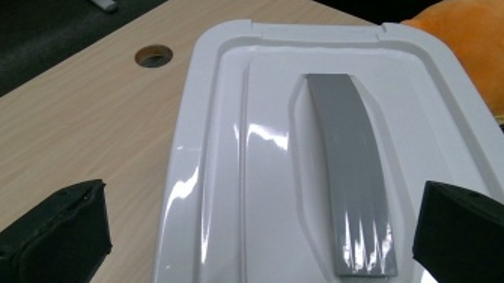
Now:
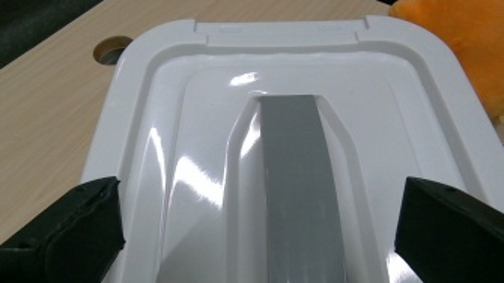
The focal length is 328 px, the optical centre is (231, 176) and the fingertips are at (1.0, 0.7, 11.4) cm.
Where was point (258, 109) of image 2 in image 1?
[306, 83]
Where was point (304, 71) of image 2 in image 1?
[338, 59]
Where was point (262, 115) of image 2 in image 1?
[310, 87]
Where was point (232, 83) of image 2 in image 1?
[284, 65]
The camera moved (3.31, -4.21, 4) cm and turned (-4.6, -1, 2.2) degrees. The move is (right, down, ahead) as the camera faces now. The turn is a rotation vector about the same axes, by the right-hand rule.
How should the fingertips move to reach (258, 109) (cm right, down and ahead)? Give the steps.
In image 1: (306, 83)
Lens distortion: small
Corrected for the turn = (306, 83) rotated by (4.6, 1, -2.2) degrees = (310, 50)
Parallax in y = 50 - 109 = -59 px
Pixels from centre = 50 - 176 = -126 px
Depth = (focal length · move down - pixels from centre · move ahead) / parallax = (328 · (-4.21) - (-126) · 4) / (-59) = (-1380.88 - (-504)) / (-59) = -876.88 / (-59) = 14.9 cm
Right of the camera = (x - centre x) · depth / focal length = (258 - 231) · 14.9 / 328 = 1.2 cm
Down from the camera = (y - centre y) · depth / focal length = (109 - 176) · 14.9 / 328 = -3.0 cm
From the fingertips = (right, down, depth) - fingertips = (1.2, -3.0, 14.9) - (1.0, 0.7, 11.4) = (0.2, -3.7, 3.5) cm
Would closing now pinch that exact spot? no
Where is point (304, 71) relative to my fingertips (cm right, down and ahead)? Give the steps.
In image 1: (338, 59)
Lens distortion: small
Corrected for the turn = (338, 59) rotated by (4.6, 1, -2.2) degrees = (343, 23)
Parallax in y = 23 - 71 = -48 px
Pixels from centre = 23 - 176 = -153 px
Depth = (focal length · move down - pixels from centre · move ahead) / parallax = (328 · (-4.21) - (-153) · 4) / (-48) = (-1380.88 - (-612)) / (-48) = -768.88 / (-48) = 16.0 cm
Right of the camera = (x - centre x) · depth / focal length = (304 - 231) · 16.0 / 328 = 3.6 cm
Down from the camera = (y - centre y) · depth / focal length = (71 - 176) · 16.0 / 328 = -5.1 cm
From the fingertips = (right, down, depth) - fingertips = (3.6, -5.1, 16.0) - (1.0, 0.7, 11.4) = (2.6, -5.8, 4.6) cm
Would closing now pinch that exact spot? no
